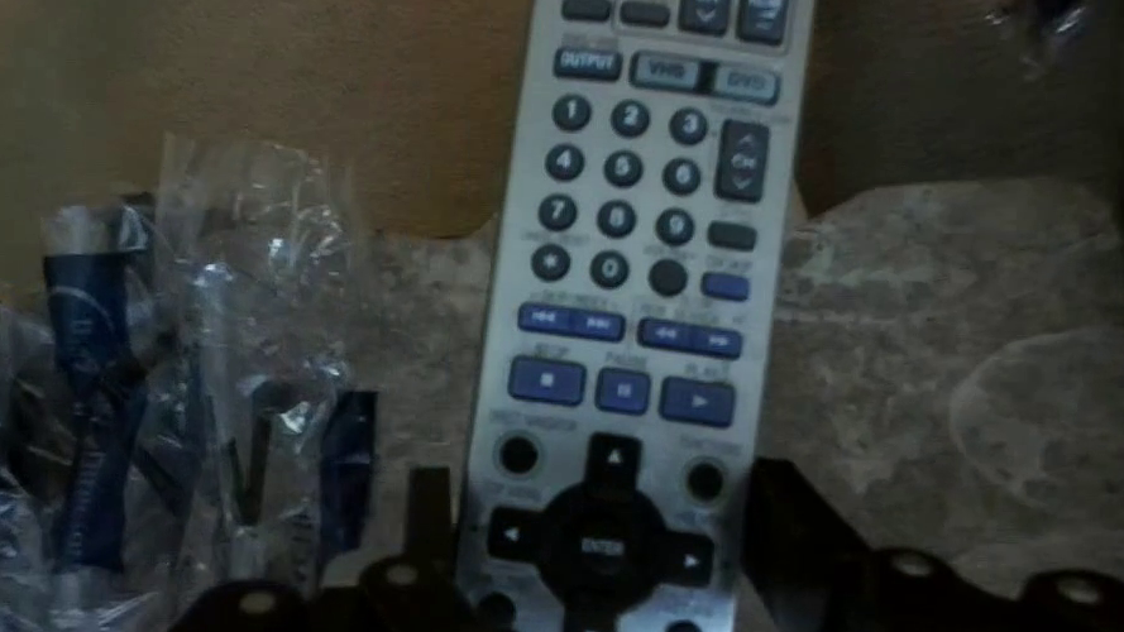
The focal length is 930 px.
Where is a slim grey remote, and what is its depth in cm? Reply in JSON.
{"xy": [632, 316], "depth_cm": 16.3}
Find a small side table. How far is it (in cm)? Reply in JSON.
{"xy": [1000, 368], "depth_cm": 25.0}
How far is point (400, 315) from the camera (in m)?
0.320
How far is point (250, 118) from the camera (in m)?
1.108
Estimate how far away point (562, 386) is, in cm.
16.2
